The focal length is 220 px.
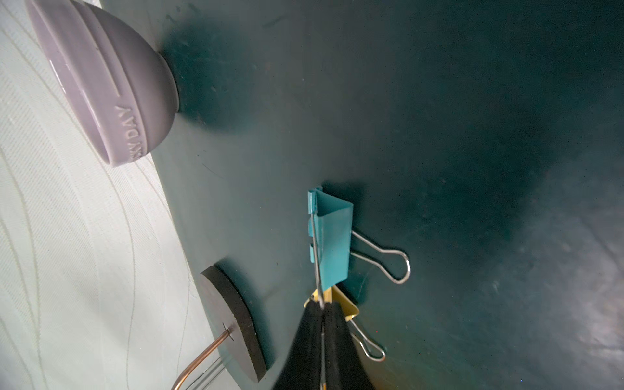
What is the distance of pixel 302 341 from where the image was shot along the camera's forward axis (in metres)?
0.07

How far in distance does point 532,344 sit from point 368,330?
0.277 ft

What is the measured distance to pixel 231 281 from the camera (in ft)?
1.03

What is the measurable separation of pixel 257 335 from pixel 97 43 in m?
0.35

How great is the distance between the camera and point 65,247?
0.34 m

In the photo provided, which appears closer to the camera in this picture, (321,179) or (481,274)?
(481,274)

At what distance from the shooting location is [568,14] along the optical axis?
0.169ft

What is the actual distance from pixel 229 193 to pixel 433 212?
0.18 m

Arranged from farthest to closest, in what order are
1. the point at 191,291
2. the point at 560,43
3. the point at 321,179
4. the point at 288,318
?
1. the point at 191,291
2. the point at 288,318
3. the point at 321,179
4. the point at 560,43

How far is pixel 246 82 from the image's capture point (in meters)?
0.14

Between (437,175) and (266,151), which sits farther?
(266,151)

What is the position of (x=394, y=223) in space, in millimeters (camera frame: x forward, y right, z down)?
(103, 37, 14)

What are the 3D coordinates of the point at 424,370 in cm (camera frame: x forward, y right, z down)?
(12.5, 6.2, 9.5)

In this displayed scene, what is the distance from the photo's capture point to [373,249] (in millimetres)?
117

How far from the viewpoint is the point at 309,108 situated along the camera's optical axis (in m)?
0.11

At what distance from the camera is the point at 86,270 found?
0.38 metres

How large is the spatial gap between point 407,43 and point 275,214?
13.0cm

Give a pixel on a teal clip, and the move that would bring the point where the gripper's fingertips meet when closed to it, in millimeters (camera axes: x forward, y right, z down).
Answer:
(332, 242), offset (19, 8, -26)
